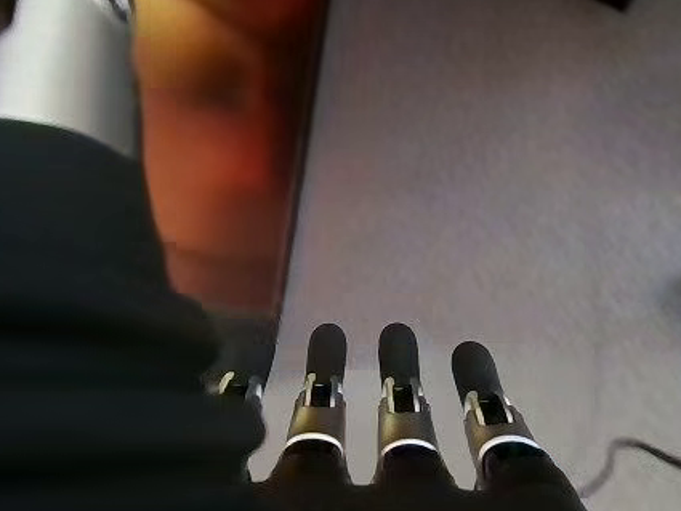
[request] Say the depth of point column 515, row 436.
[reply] Along the camera's viewing axis, point column 515, row 436 is 5.0 inches out.
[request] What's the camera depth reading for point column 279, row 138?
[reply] Point column 279, row 138 lies at roughly 42.7 inches from the camera.
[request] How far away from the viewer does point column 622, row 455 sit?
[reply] Point column 622, row 455 lies at roughly 25.3 inches from the camera.
